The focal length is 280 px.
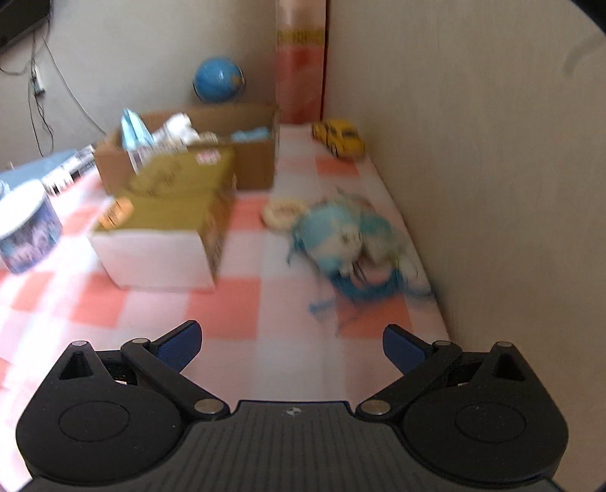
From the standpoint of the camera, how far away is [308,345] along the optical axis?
180mm

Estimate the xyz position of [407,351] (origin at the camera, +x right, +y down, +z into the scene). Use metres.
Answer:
(0.045, 0.037, 0.103)

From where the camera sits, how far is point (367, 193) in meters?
0.317

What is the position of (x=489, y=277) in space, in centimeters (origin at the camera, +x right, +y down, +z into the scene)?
(12.7, 1.1, 15.2)

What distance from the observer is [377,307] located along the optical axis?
20.2 cm

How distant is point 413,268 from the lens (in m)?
0.230

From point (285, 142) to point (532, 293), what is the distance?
399 millimetres

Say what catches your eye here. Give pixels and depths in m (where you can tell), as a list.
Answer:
- yellow toy car (339, 138): 0.375 m
- pale ring (282, 214)
- open cardboard box (258, 163): 0.284 m
- gold tissue pack (167, 212): 0.183 m

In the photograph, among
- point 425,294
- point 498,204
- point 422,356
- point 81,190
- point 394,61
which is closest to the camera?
point 422,356

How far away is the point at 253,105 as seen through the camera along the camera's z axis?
1.162 feet

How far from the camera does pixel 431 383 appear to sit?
66 millimetres

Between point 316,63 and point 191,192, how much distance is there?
0.762 metres

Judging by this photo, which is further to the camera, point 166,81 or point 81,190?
point 166,81

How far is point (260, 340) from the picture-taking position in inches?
7.16

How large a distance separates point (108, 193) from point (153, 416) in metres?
0.355

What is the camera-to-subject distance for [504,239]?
0.137 metres

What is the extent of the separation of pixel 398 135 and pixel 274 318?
24.8 centimetres

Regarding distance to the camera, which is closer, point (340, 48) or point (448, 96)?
point (448, 96)
